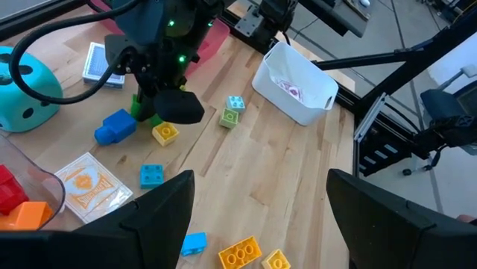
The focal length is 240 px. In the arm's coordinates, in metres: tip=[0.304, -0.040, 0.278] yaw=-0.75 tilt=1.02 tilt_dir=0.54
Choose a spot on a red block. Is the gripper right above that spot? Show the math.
Red block: at (13, 196)
Spot straight below the gripper: (160, 261)
Offset right in the image ≈ -0.172 m
Offset up in the image ≈ 0.046 m
Image right, in the arm's axes = (cos(yaw), sin(yaw)) = (cos(-0.75), sin(-0.75)) = (0.732, -0.682)
Image up, in the arm's axes = (-sin(yaw), cos(yaw)) = (0.682, 0.732)
Move = offset right × image right + offset up × image up = -0.172 × (0.732, -0.682) + 0.046 × (0.682, 0.732) = (-0.095, 0.151) m
Goal = tip + move = (0.304, -0.040) + (-0.095, 0.151) = (0.209, 0.111) m
Length of the move = √((-0.095)² + 0.151²) = 0.178 m
Lined up (within 0.02 m)? 0.178 ≥ 0.02, so no
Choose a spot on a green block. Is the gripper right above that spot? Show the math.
Green block: at (229, 118)
Spot straight below the gripper: (160, 261)
Offset right in the image ≈ 0.085 m
Offset up in the image ≈ 0.264 m
Image right, in the arm's axes = (cos(yaw), sin(yaw)) = (cos(-0.75), sin(-0.75)) = (0.732, -0.682)
Image up, in the arm's axes = (-sin(yaw), cos(yaw)) = (0.682, 0.732)
Move = offset right × image right + offset up × image up = 0.085 × (0.732, -0.682) + 0.264 × (0.682, 0.732) = (0.242, 0.135) m
Goal = tip + move = (0.304, -0.040) + (0.242, 0.135) = (0.546, 0.095) m
Length of the move = √(0.242² + 0.135²) = 0.277 m
Lined up (within 0.02 m)? 0.277 ≥ 0.02, so no
